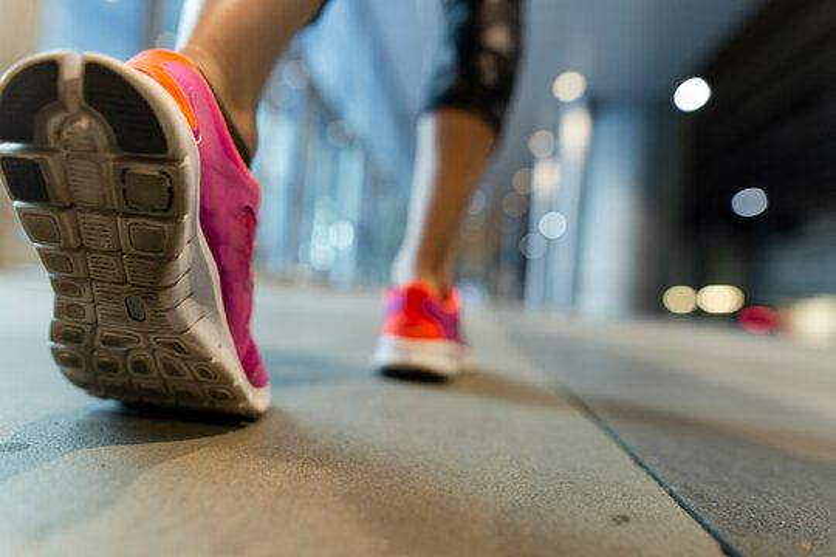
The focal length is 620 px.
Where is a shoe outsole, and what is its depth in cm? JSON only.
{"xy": [420, 358], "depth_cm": 55.2}
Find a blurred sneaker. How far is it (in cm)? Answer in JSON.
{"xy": [421, 334], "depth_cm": 56.6}
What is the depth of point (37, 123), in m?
0.28
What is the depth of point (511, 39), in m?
0.61
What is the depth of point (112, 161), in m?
0.28
